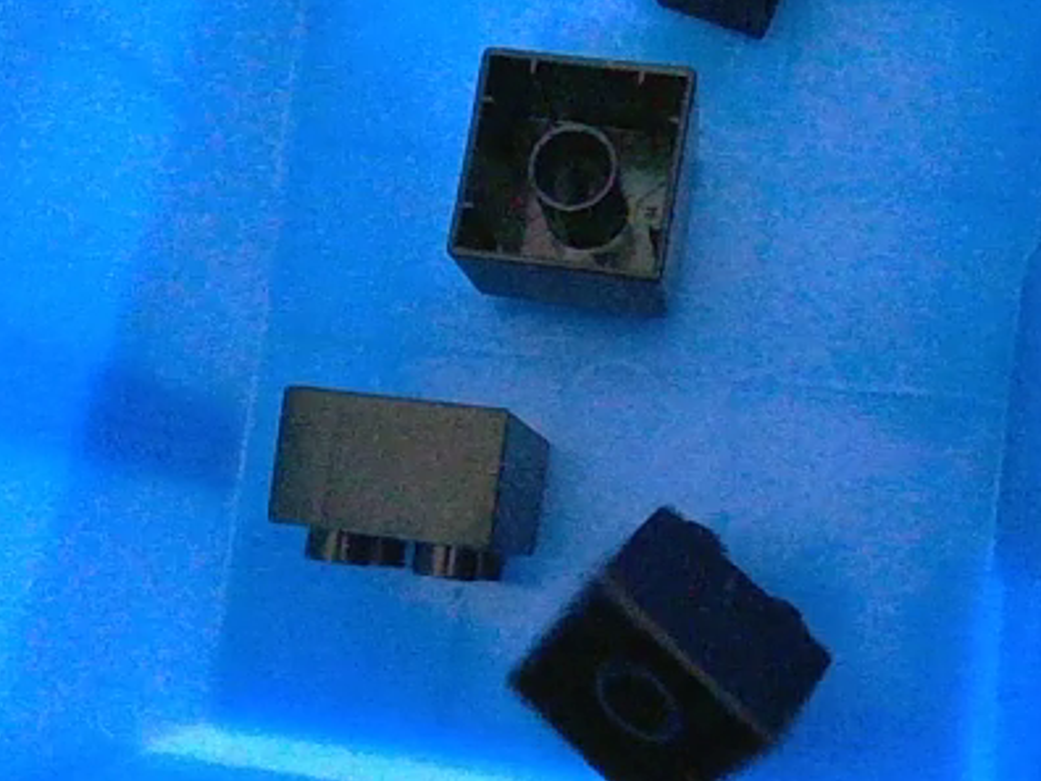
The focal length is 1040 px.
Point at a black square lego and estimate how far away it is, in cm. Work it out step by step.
Location: (569, 198)
Endpoints: (555, 301), (591, 61)
Apparent span = √((591 - 555)² + (301 - 61)²) = 243 px
Physical span ≈ 3.6 cm
Distance = focal length · physical span / apparent span = 1040 · 3.6 / 243 = 15.4 cm
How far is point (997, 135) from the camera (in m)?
0.166
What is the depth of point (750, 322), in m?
0.168
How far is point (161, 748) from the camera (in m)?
0.170
